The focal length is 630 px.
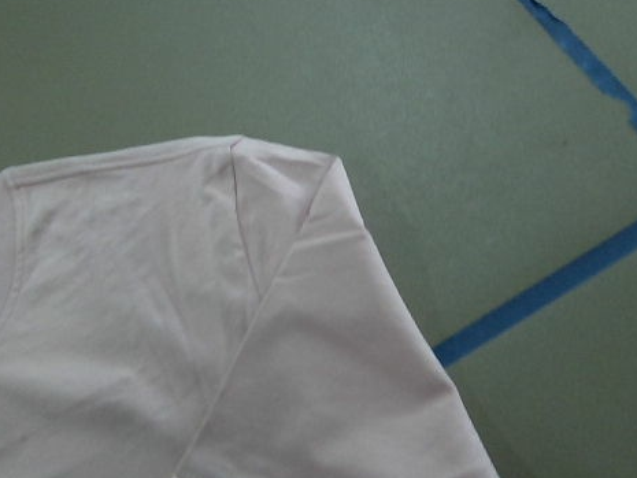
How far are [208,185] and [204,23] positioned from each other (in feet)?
0.362

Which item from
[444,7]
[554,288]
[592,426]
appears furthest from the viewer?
[444,7]

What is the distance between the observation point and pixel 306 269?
0.290 metres

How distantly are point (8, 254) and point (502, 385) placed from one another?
254mm

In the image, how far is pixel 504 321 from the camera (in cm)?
26.4

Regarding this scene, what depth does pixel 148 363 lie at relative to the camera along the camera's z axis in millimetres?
293

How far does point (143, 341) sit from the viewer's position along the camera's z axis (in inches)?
11.70

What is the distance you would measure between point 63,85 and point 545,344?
29.9 cm

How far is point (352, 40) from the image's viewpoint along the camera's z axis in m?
0.338

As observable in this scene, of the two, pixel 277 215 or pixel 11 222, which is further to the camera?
pixel 11 222

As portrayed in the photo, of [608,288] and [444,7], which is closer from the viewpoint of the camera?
[608,288]

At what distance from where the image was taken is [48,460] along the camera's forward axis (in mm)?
291

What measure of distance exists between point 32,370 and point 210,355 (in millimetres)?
92

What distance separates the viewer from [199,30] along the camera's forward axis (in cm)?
36.7

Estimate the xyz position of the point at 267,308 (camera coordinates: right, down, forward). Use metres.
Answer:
(-0.022, 0.031, 0.284)

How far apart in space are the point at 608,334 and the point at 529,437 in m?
0.053

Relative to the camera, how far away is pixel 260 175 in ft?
1.030

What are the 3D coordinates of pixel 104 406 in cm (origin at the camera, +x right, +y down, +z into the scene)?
(-9.6, 7.5, 29.3)

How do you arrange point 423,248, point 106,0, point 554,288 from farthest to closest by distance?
1. point 106,0
2. point 423,248
3. point 554,288

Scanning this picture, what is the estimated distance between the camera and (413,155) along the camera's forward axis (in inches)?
11.94

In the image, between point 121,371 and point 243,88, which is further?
point 243,88

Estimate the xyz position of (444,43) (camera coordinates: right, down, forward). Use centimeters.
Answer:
(6.5, -10.1, 32.3)

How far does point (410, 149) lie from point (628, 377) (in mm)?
139
